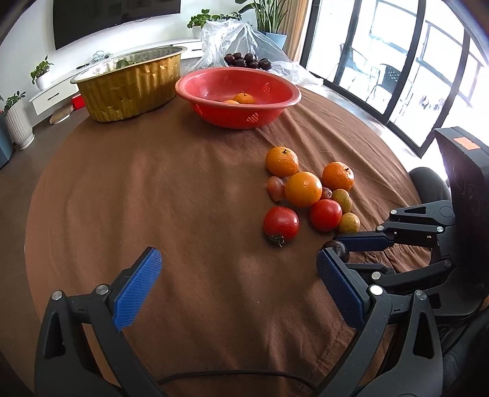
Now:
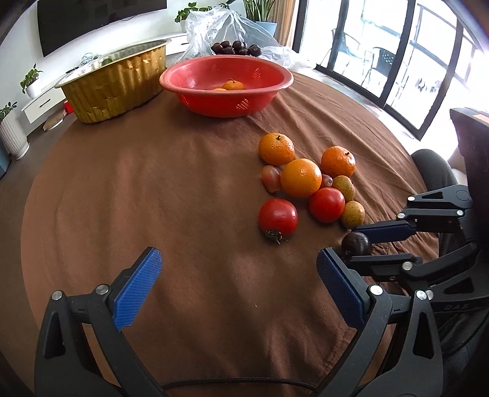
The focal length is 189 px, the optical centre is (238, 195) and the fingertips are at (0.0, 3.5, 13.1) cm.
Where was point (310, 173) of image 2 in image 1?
[312, 185]
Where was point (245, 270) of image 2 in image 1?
[249, 269]
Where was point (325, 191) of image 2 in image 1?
[325, 202]
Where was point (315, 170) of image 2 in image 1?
[316, 183]
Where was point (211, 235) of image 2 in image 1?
[219, 236]
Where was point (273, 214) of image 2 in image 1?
[277, 220]
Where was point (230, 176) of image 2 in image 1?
[238, 184]
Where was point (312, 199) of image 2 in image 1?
[312, 209]
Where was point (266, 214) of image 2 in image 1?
[270, 219]
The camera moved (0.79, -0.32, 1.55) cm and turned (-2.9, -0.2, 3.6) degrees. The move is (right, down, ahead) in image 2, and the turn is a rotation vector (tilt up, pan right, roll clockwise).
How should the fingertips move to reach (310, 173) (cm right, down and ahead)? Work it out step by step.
Same point in image 1: (312, 185)
Lens distortion: small
Without the rotation = (312, 185) rotated by (2.9, 0.2, -3.6) degrees = (312, 171)
Disparity in x = 312 - 310 = 2 px, too small to triangulate
Depth ≈ 15.1 cm
Right of the camera ≈ 6.1 cm
Down from the camera ≈ -1.9 cm
From the fingertips = (right, down, depth) - fingertips = (6.1, -1.9, 15.1) - (0.0, 3.5, 13.1) = (6.1, -5.4, 2.0) cm
Between the fingers? no
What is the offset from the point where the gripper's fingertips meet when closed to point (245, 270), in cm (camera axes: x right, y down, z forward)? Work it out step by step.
Same point in image 1: (249, 269)
Lens distortion: too large to triangulate
Depth ≈ 13.5 cm
Right of the camera ≈ 0.5 cm
Down from the camera ≈ 5.6 cm
From the fingertips = (right, down, depth) - fingertips = (0.5, 5.6, 13.5) - (0.0, 3.5, 13.1) = (0.5, 2.1, 0.4) cm
Between the fingers? no
